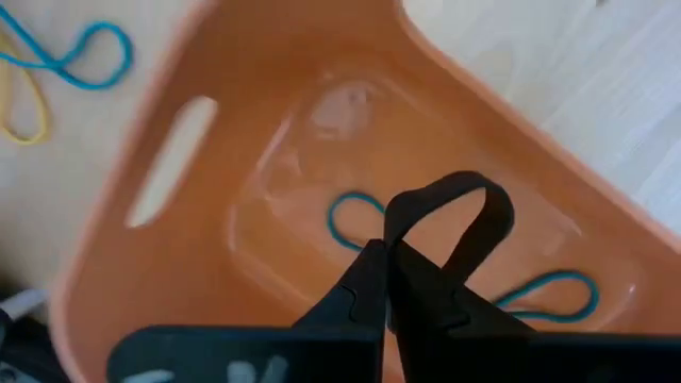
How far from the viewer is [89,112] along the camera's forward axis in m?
0.17

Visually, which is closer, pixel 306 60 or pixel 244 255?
pixel 306 60

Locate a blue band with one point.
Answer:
(351, 217)

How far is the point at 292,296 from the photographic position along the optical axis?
17.6cm

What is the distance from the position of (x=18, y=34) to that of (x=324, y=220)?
0.531 ft

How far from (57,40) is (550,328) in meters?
0.27

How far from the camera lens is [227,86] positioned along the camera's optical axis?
98 mm

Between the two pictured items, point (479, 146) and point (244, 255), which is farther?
point (244, 255)

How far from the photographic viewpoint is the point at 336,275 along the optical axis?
17.3 centimetres

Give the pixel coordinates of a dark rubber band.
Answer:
(452, 213)

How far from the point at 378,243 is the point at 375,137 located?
61 mm

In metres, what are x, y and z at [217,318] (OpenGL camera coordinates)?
(-0.053, -0.052, -0.145)

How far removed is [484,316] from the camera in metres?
0.06

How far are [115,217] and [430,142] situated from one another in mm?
117

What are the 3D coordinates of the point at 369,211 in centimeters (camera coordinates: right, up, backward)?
(1.2, -0.7, -16.0)

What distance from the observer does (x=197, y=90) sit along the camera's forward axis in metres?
0.09

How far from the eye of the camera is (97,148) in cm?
17.0

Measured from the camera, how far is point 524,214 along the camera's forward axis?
152mm

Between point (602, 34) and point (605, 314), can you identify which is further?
point (605, 314)
